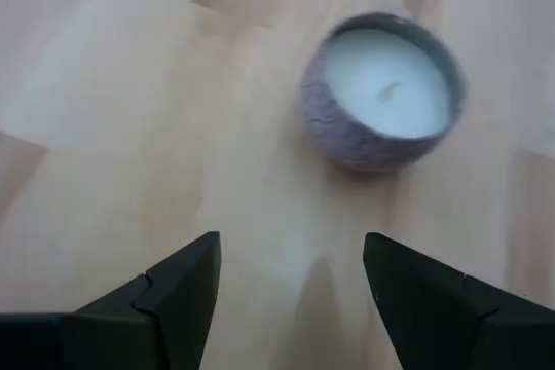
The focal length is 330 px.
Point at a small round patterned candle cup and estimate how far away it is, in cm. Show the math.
Location: (382, 90)
Edges: (328, 153), (431, 34)
Size in the image = sqrt((431 - 328)^2 + (153 - 34)^2) = 157 px
Actual size ≈ 6.1 cm
Distance from the camera = focal length * actual size / size in the image = 330 * 6.1 / 157 = 12.8 cm
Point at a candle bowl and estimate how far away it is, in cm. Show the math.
Location: (374, 150)
Edges: (323, 148), (435, 37)
Size in the image = sqrt((435 - 323)^2 + (148 - 37)^2) = 158 px
Actual size ≈ 6.1 cm
Distance from the camera = focal length * actual size / size in the image = 330 * 6.1 / 158 = 12.7 cm
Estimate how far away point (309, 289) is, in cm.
12.5
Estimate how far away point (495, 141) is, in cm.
15.9
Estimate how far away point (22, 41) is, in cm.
14.2
